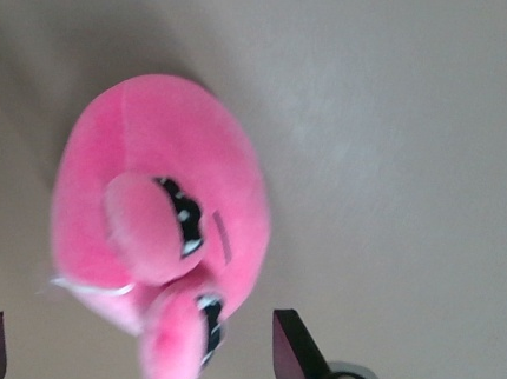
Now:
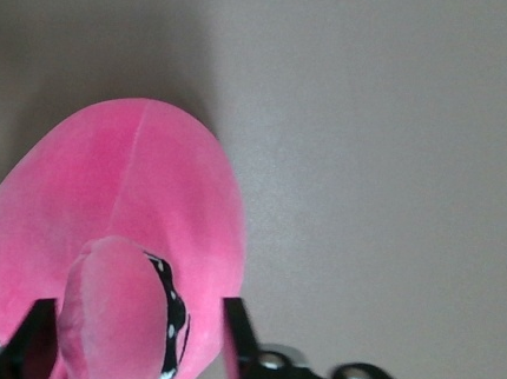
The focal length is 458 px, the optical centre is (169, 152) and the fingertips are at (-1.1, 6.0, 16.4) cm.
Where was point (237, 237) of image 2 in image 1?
[231, 142]
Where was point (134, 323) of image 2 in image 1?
[144, 213]
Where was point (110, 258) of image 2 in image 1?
[119, 185]
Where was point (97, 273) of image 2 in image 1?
[113, 196]
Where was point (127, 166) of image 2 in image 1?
[125, 130]
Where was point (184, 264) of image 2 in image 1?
[193, 178]
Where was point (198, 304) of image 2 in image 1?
[219, 202]
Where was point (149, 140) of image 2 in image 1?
[134, 106]
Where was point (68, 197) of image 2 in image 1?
[94, 170]
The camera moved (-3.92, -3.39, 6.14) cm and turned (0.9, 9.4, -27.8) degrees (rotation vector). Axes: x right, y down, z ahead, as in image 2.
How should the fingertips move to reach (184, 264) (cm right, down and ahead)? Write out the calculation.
In image 1: (193, 178)
Lens distortion: small
Corrected for the turn = (193, 178) rotated by (-0.9, -9.4, 27.8) degrees = (104, 175)
Parallax in y = 175 - 264 = -89 px
Pixels from centre = 175 - 152 = 23 px
Depth = (focal length * move down - pixels from centre * move ahead) / parallax = (458 * (-3.39) - 23 * 6.14) / (-89) = (-1552.62 - 141.22) / (-89) = -1693.84 / (-89) = 19.0 cm
Right of the camera = (x - centre x) * depth / focal length = (184 - 169) * 19.0 / 458 = 0.6 cm
Down from the camera = (y - centre y) * depth / focal length = (264 - 152) * 19.0 / 458 = 4.6 cm
From the fingertips = (right, down, depth) - fingertips = (0.6, 4.6, 19.0) - (-1.1, 6.0, 16.4) = (1.7, -1.4, 2.6) cm
Between the fingers? no
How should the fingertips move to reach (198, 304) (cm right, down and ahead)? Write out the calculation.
In image 1: (219, 202)
Lens distortion: small
Corrected for the turn = (219, 202) rotated by (-0.9, -9.4, 27.8) degrees = (116, 209)
Parallax in y = 209 - 304 = -95 px
Pixels from centre = 209 - 152 = 57 px
Depth = (focal length * move down - pixels from centre * move ahead) / parallax = (458 * (-3.39) - 57 * 6.14) / (-95) = (-1552.62 - 349.98) / (-95) = -1902.6 / (-95) = 20.0 cm
Right of the camera = (x - centre x) * depth / focal length = (198 - 169) * 20.0 / 458 = 1.3 cm
Down from the camera = (y - centre y) * depth / focal length = (304 - 152) * 20.0 / 458 = 6.6 cm
From the fingertips = (right, down, depth) - fingertips = (1.3, 6.6, 20.0) - (-1.1, 6.0, 16.4) = (2.4, 0.6, 3.6) cm
Between the fingers? no
